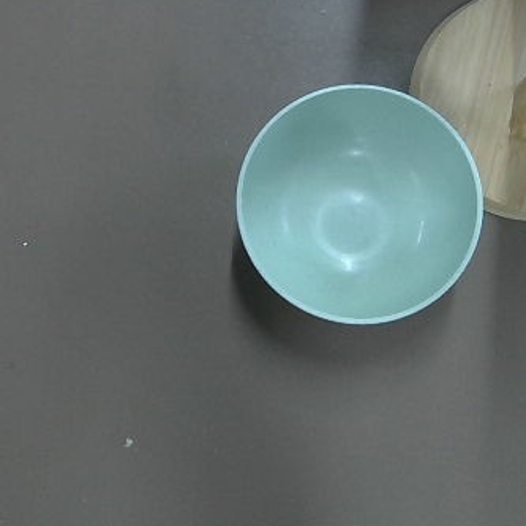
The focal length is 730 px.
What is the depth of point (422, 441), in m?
0.430
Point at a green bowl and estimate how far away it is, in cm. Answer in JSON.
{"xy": [360, 185], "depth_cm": 44.7}
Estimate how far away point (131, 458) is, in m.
0.433
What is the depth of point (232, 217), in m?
0.460
